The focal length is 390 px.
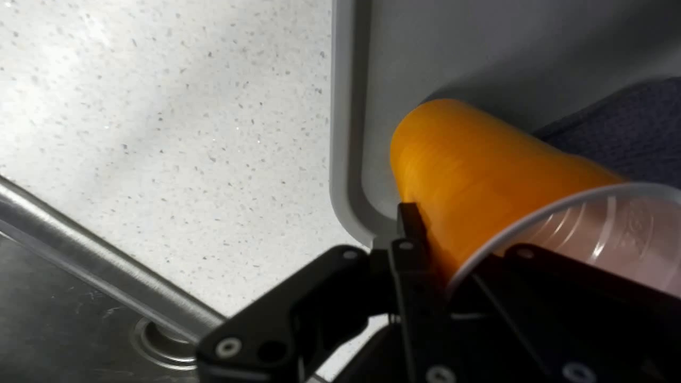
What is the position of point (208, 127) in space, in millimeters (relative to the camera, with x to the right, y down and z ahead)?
(-82, -36, 234)

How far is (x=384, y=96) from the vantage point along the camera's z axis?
0.22 metres

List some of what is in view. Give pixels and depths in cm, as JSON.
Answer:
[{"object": "orange cup", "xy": [468, 164], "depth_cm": 13.9}]

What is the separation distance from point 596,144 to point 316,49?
15.4 centimetres

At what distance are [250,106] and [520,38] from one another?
154 mm

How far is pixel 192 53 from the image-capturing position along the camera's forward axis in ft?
0.69

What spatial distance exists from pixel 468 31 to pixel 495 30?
14 millimetres

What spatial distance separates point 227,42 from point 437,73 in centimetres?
11.6

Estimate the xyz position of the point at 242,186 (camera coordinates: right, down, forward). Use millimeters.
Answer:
(-67, 0, 255)

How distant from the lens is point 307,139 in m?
0.24

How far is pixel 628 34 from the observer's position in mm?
209

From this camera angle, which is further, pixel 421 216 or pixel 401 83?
pixel 401 83

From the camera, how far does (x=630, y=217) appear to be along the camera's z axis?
0.494 ft

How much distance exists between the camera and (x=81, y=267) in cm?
28.7

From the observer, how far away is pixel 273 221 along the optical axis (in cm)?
27.0

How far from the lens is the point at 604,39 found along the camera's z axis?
21.0 centimetres

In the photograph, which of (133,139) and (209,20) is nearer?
(209,20)

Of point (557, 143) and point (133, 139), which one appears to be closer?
point (557, 143)
